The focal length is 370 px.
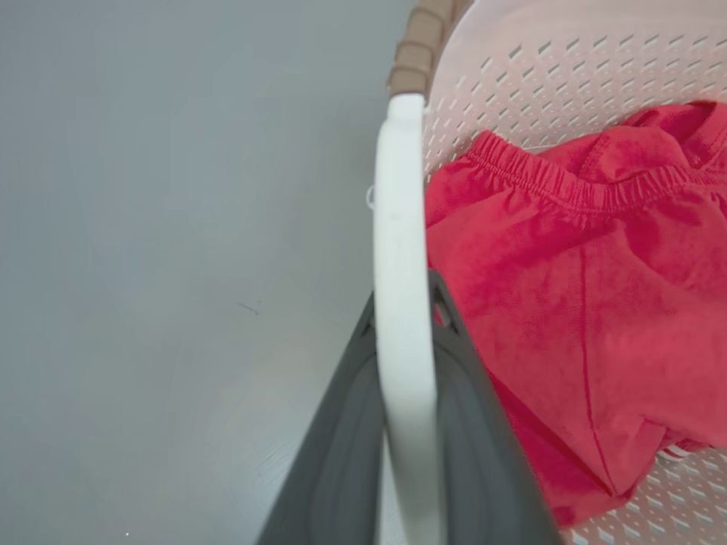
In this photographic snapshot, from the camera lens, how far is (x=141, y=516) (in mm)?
201

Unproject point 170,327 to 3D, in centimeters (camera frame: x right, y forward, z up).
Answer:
(-10.1, 20.3, -2.9)

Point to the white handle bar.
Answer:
(399, 228)

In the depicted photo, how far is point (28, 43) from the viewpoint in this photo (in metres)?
0.201

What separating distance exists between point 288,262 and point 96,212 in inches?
4.06

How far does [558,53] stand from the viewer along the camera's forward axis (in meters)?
0.129

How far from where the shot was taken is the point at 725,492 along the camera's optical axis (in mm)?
154

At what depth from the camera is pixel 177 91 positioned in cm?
20.5

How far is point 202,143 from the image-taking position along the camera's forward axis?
0.205 m

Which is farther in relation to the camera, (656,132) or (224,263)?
(224,263)

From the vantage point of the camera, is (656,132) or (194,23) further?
(194,23)

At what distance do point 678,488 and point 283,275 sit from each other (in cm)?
22.8

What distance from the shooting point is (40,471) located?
19.9cm

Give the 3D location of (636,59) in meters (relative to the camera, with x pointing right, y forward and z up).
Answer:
(0.112, 0.136, 0.088)

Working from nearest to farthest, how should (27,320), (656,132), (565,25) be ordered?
1. (565,25)
2. (656,132)
3. (27,320)

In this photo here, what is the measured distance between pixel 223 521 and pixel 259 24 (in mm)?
275

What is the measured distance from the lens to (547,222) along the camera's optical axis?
0.505 feet

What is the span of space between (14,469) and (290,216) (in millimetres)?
195
